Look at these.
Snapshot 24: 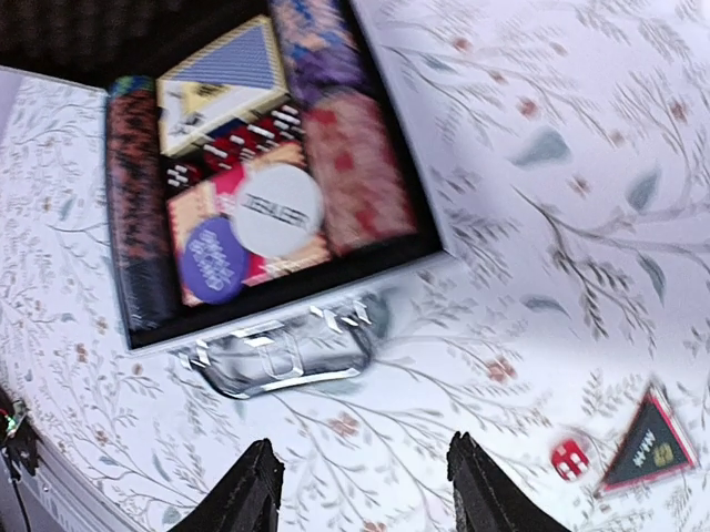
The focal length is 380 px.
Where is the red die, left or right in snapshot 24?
right
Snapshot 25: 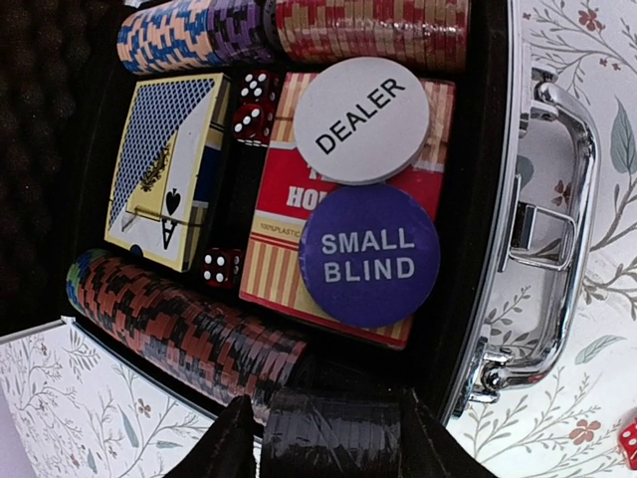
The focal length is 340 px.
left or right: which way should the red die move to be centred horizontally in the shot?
right
